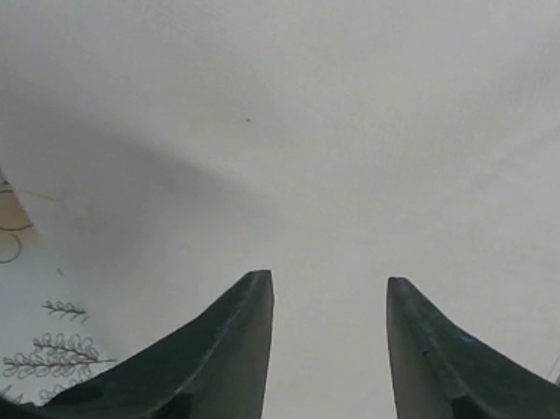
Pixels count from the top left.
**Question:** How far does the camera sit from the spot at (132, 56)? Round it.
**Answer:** 15 cm

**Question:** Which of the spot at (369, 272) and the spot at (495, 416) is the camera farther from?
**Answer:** the spot at (369, 272)

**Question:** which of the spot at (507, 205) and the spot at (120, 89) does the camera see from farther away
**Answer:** the spot at (507, 205)

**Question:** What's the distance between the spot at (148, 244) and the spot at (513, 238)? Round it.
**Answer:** 17 cm

